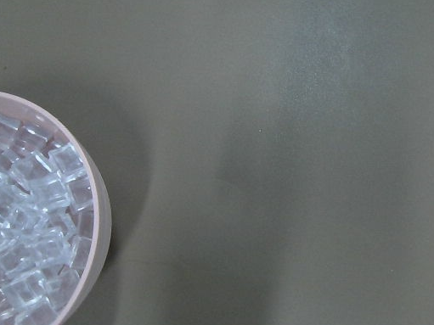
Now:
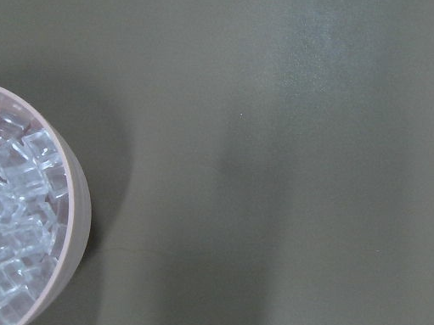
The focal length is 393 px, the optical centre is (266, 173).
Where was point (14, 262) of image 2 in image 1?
[35, 273]
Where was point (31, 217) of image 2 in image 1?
[53, 229]
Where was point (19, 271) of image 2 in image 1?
[40, 283]
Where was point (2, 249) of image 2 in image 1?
[22, 260]
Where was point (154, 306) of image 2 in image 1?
[169, 319]
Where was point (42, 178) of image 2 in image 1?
[65, 191]
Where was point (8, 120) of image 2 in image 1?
[32, 132]
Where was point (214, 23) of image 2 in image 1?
[233, 40]
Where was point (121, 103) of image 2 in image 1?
[141, 116]
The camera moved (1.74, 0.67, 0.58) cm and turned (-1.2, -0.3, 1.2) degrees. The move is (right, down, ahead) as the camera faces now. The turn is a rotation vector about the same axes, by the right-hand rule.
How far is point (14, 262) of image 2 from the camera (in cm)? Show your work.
Match in image 1: (35, 273)
Lens distortion: small
Without the rotation = (35, 273) rotated by (1.2, 0.3, -1.2) degrees = (41, 269)
Parallax in x = 41 - 14 = 27 px
Pixels from centre = 41 - 266 = -225 px
Depth = (focal length * move right - pixels from centre * move ahead) / parallax = (393 * 1.74 - (-225) * 0.58) / 27 = (683.82 - (-130.5)) / 27 = 814.32 / 27 = 30.2 cm
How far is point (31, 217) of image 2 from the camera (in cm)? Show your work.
Match in image 1: (53, 229)
Lens distortion: small
Without the rotation = (53, 229) rotated by (1.2, 0.3, -1.2) degrees = (57, 225)
Parallax in x = 57 - 31 = 26 px
Pixels from centre = 57 - 266 = -209 px
Depth = (focal length * move right - pixels from centre * move ahead) / parallax = (393 * 1.74 - (-209) * 0.58) / 26 = (683.82 - (-121.22)) / 26 = 805.04 / 26 = 31.0 cm
